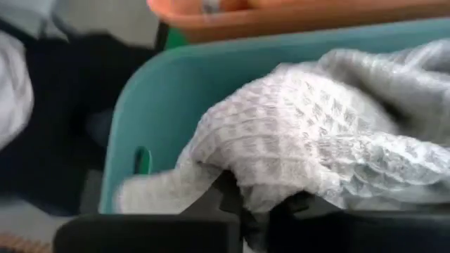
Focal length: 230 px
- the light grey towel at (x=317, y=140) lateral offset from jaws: 24 mm right
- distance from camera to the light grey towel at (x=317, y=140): 88 mm
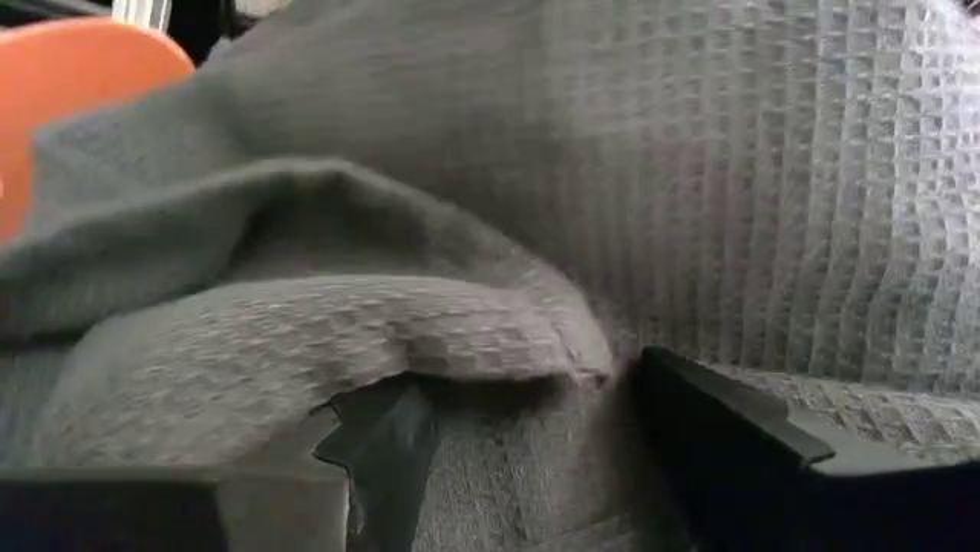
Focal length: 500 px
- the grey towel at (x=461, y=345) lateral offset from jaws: 17 mm left
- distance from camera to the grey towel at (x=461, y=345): 84 mm
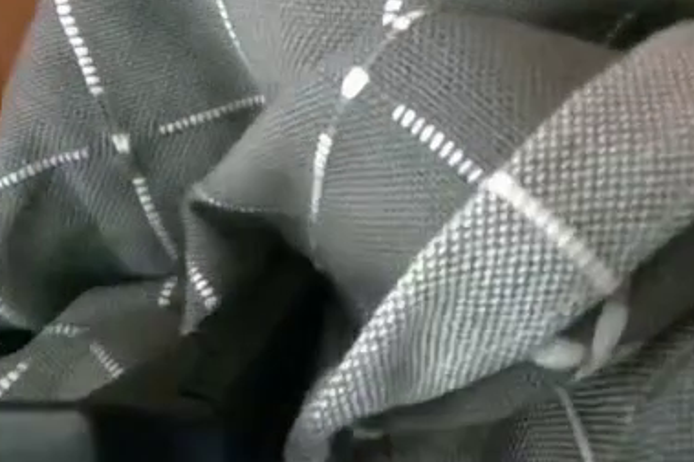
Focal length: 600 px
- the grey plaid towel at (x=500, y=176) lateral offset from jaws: 5 mm right
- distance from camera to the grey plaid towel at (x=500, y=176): 61 mm
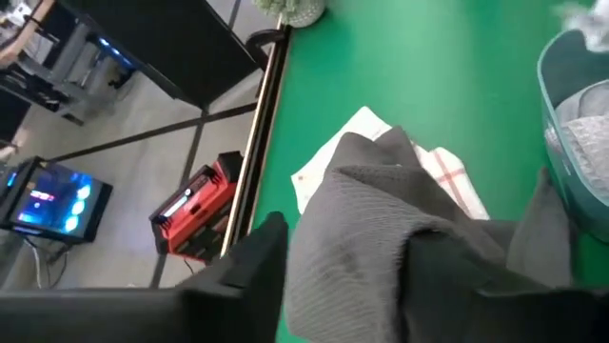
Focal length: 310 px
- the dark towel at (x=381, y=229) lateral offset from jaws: 14 mm right
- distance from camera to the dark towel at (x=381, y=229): 100 mm
